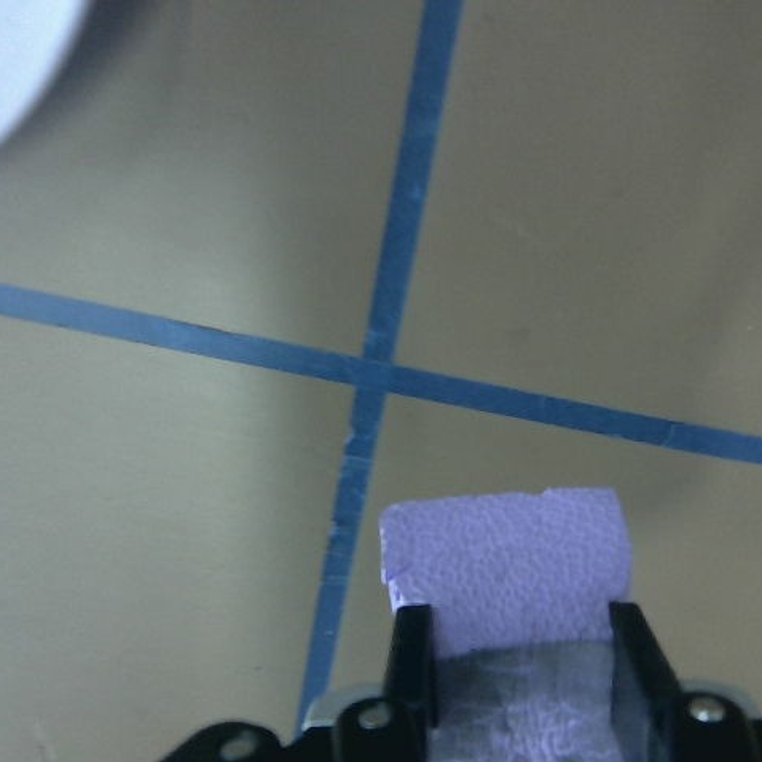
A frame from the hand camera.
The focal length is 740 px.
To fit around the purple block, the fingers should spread 6 centimetres.
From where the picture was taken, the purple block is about 16 centimetres away.
